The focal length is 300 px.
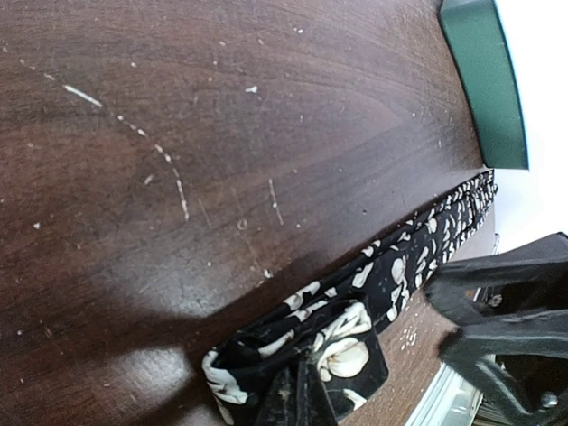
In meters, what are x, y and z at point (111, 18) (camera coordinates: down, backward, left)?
(-0.059, -0.069, 0.053)

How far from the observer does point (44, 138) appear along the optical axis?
0.060 m

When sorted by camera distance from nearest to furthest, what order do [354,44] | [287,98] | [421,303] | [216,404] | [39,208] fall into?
1. [39,208]
2. [216,404]
3. [287,98]
4. [354,44]
5. [421,303]

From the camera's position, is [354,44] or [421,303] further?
[421,303]

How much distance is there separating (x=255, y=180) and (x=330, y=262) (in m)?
0.056

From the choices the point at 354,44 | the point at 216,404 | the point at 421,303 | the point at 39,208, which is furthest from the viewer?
the point at 421,303

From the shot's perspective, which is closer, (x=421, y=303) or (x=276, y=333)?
(x=276, y=333)

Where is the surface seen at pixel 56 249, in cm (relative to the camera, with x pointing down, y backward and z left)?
(0.9, -6.3, 5.9)

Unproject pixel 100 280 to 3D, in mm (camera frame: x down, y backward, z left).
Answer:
(18, -71, 50)

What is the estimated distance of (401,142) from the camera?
19.6 centimetres

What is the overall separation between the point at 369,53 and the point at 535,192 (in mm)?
628

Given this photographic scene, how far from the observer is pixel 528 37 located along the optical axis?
439 millimetres

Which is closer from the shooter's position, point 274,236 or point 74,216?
point 74,216

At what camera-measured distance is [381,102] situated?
178 millimetres

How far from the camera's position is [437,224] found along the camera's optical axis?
0.219 metres

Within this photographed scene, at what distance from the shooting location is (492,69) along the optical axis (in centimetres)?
31.0

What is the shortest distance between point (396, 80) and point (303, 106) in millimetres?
113

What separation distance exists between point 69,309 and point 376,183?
6.23 inches

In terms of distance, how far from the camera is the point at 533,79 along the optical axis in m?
0.465

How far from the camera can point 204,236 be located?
0.310 ft

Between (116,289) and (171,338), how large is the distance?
0.024 metres

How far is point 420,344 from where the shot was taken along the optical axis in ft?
0.758
